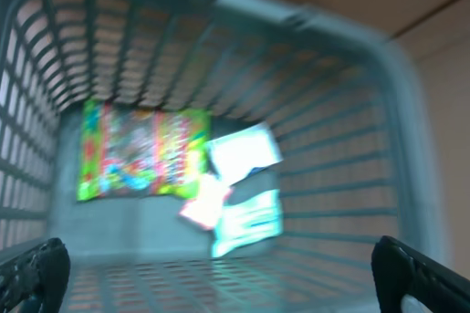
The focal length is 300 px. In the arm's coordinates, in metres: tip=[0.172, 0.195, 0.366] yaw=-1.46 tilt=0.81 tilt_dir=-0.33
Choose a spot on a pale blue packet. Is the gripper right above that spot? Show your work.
Pale blue packet: at (251, 221)
Where the gripper would land: (116, 232)
Gap right in the image ≈ 0.195 m
Gap up in the image ≈ 0.018 m
Image right, in the arm's axes = (cos(yaw), sin(yaw)) = (cos(-1.46), sin(-1.46)) = (0.111, -0.994)
Image up, in the arm's axes = (-sin(yaw), cos(yaw)) = (0.994, 0.111)
Move = gap right × image right + gap up × image up = 0.195 × (0.111, -0.994) + 0.018 × (0.994, 0.111) = (0.040, -0.192) m
New position = tip + move = (0.172, 0.195) + (0.040, -0.192) = (0.212, 0.003) m
Length of the move = √(0.040² + (-0.192)²) = 0.196 m
Lined up (within 0.02 m)? 0.196 ≥ 0.02, so no
